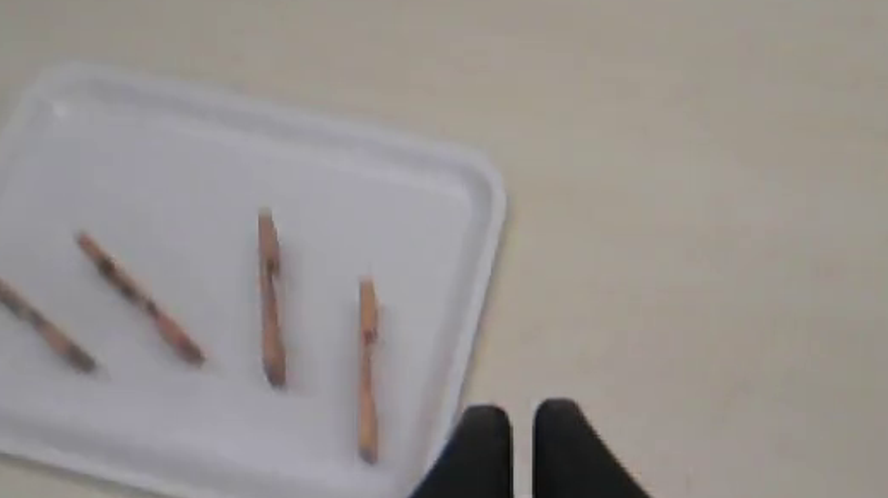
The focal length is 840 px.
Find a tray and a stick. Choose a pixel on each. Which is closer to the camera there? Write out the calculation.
Tray: pixel (166, 166), depth ≈ 45.2 cm
Stick: pixel (112, 272), depth ≈ 40.5 cm
Comparison: 40.5 < 45.2
Answer: stick
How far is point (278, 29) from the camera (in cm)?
49.6
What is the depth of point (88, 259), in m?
0.427
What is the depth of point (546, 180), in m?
0.455
